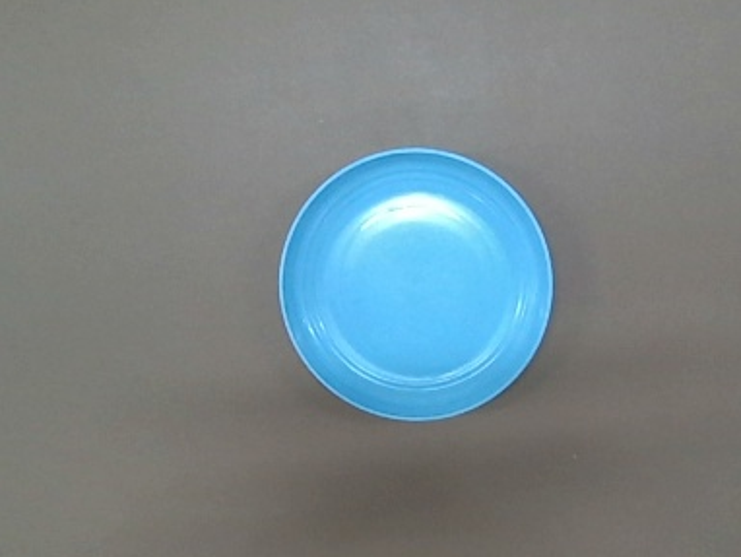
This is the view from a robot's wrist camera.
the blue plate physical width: 197 mm
